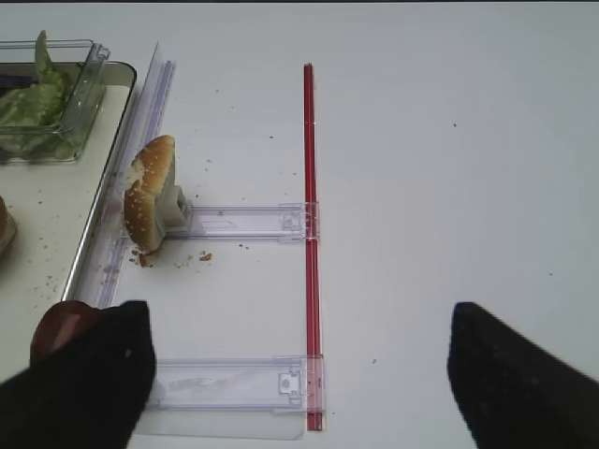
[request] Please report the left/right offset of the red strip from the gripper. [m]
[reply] Right: 0.010m
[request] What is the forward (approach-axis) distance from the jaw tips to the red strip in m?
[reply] Approximately 0.214m
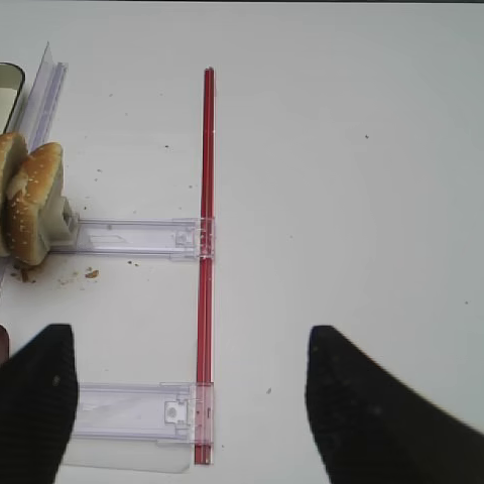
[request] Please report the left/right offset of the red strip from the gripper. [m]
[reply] Right: 0.010m
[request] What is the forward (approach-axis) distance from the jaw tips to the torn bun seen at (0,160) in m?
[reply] Approximately 0.221m
